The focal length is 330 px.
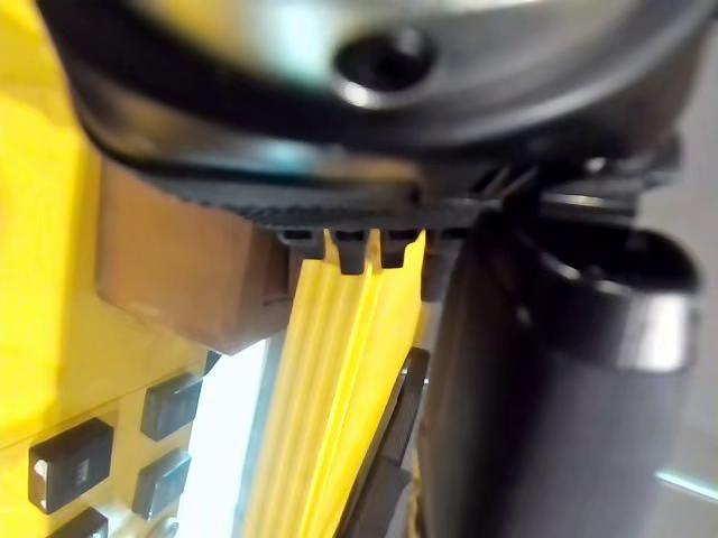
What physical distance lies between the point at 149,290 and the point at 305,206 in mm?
575

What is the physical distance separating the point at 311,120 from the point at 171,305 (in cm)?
56.1

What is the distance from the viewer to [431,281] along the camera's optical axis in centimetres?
12.5

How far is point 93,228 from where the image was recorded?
54.4 cm

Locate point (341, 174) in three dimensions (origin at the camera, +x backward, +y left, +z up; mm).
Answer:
(-51, 5, 17)

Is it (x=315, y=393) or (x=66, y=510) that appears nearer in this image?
(x=315, y=393)

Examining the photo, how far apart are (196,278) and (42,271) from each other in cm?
24.7

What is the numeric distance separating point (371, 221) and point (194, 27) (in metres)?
0.043

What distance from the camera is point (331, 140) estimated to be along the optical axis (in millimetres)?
46

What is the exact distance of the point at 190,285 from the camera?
493mm

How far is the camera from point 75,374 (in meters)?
0.599

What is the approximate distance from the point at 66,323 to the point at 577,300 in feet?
2.464

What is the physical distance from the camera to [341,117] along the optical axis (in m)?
0.044

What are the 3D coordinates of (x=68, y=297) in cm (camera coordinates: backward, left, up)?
(-55.0, 50.1, -1.7)

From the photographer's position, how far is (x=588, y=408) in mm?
44

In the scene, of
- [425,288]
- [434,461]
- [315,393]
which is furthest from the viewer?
[315,393]

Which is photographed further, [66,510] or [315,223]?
[66,510]

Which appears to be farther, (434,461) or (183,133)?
(434,461)

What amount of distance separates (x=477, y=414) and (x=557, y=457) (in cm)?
1.2

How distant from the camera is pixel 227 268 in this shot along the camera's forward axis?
1.514 ft

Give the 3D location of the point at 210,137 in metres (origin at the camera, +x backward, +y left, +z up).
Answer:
(-0.046, 0.022, 0.021)

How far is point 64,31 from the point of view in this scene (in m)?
0.039

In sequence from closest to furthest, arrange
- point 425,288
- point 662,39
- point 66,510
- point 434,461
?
point 662,39
point 434,461
point 425,288
point 66,510
